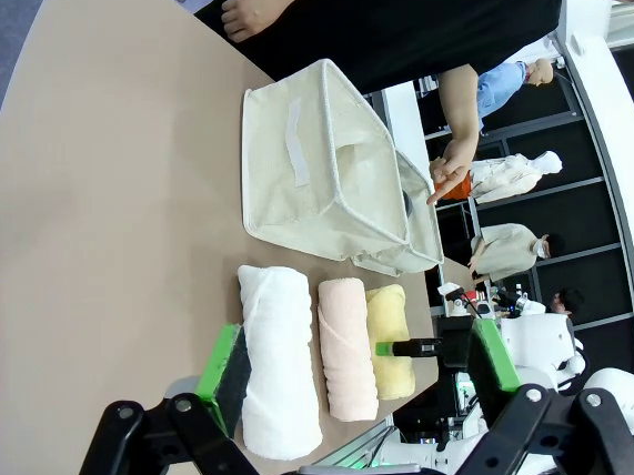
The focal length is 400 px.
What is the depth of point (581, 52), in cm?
372.7
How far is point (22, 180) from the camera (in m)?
0.230
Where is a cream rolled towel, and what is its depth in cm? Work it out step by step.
Location: (345, 349)
Opposite edges: (337, 278), (354, 421)
Size in pixels = √((354 - 337)² + (421 - 278)²) = 144 px
Actual size ≈ 21.2 cm
Distance = focal length × actual size / size in pixels = 400 × 21.2 / 144 = 58.9 cm
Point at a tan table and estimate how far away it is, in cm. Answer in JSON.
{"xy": [110, 224], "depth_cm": 30.7}
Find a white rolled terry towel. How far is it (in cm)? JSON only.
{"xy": [275, 364], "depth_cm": 38.5}
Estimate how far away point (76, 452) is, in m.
0.214
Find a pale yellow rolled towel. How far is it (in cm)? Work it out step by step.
Location: (390, 320)
Opposite edges: (383, 286), (397, 399)
Size in pixels = √((397 - 383)² + (399 - 286)²) = 114 px
Actual size ≈ 20.9 cm
Distance = focal length × actual size / size in pixels = 400 × 20.9 / 114 = 73.3 cm
